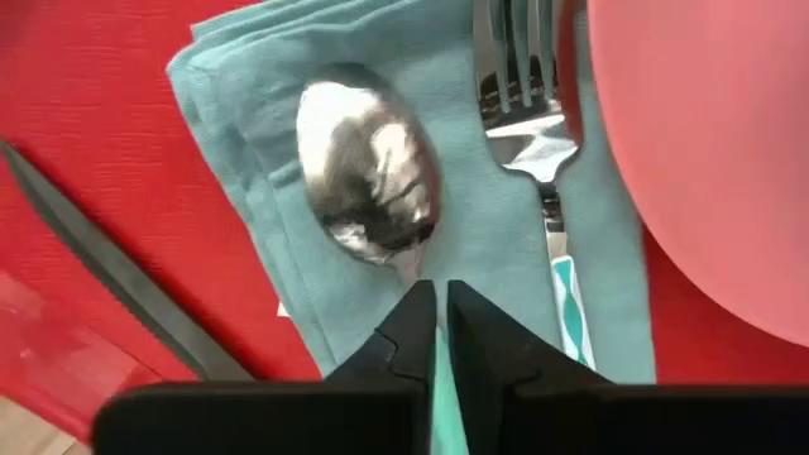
**What is the direct line distance between the knife at column 103, row 264 and the fork at column 525, row 76? Report lengths in cm.**
14.7 cm

**Tell me how long the spoon at column 367, row 171 is, end to end. Report lengths in cm.**
5.7 cm

**How wide must the gripper open to fit around the spoon at column 367, row 171? Report lengths in cm.**
3.9 cm

**hey which is further back, the knife at column 103, row 264 or the fork at column 525, row 76**
the knife

